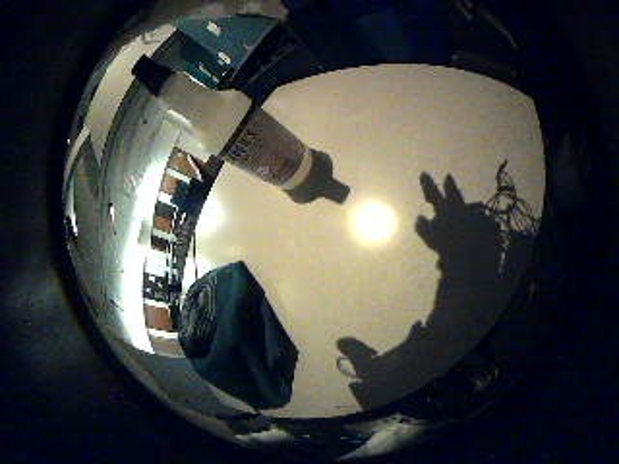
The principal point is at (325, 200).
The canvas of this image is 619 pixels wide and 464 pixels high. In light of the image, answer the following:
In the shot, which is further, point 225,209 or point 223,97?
point 225,209

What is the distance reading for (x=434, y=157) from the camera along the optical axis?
0.125 meters

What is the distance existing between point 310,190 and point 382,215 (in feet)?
0.343

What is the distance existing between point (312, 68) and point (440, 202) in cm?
137.9

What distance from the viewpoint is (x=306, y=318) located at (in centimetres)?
13.6

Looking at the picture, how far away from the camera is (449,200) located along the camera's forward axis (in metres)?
0.105

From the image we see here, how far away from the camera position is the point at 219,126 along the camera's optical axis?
0.363 feet

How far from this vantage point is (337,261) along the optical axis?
144mm

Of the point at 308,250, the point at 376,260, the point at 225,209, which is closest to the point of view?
the point at 376,260

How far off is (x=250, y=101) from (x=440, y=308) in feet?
0.884

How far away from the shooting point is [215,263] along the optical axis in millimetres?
310

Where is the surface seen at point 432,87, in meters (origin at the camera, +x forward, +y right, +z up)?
(0.147, 0.149, 0.155)

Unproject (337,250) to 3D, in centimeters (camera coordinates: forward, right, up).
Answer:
(14.9, 0.9, -5.8)

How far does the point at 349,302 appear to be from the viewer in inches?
4.77

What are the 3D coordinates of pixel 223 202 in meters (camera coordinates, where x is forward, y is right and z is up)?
(0.402, -0.339, -0.021)

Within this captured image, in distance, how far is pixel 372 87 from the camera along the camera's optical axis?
0.211 m

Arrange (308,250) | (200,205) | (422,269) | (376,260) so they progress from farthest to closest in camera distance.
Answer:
(200,205) → (308,250) → (376,260) → (422,269)

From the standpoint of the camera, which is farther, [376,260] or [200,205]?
[200,205]

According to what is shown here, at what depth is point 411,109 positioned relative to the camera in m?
0.157

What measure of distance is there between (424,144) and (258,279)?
296mm

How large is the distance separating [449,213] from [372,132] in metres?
0.133

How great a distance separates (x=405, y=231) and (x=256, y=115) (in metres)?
0.190

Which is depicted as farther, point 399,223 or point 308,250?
point 308,250
